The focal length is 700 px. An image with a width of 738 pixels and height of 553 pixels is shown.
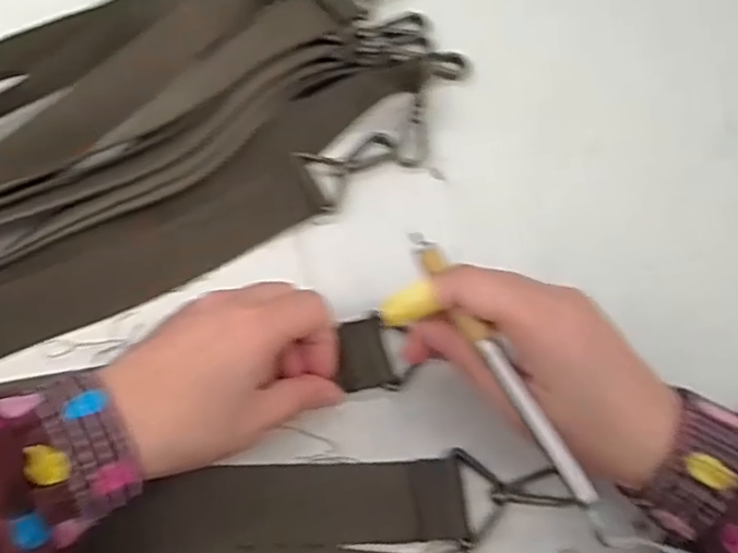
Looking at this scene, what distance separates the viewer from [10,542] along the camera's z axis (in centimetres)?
22.7

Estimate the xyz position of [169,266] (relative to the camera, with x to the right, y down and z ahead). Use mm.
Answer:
(-121, -7, 410)

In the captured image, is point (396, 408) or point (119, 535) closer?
point (119, 535)

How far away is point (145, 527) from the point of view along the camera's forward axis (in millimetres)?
323

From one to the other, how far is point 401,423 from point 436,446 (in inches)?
0.77

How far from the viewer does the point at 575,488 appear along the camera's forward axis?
0.285 metres

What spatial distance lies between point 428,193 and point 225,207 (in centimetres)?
12.0

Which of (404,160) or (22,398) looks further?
(404,160)

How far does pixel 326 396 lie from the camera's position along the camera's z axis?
347 millimetres

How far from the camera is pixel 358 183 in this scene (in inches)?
15.98

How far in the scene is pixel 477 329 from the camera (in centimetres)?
31.1

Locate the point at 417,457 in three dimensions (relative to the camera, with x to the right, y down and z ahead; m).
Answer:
(0.021, 0.085, 0.352)

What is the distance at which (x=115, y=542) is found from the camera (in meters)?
0.318

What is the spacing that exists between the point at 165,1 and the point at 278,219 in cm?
16.0

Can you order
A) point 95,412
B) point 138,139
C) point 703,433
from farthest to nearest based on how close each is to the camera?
point 138,139 → point 703,433 → point 95,412

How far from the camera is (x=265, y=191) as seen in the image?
0.402 metres

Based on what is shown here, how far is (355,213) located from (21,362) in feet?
0.630

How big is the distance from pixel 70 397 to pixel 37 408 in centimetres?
1.2

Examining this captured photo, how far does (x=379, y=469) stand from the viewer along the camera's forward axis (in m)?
0.345

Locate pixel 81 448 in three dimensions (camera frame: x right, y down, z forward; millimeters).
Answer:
(-108, 63, 260)

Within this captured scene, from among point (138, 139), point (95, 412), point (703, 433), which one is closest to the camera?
point (95, 412)

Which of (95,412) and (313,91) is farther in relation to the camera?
(313,91)

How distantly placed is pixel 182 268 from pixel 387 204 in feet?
0.419
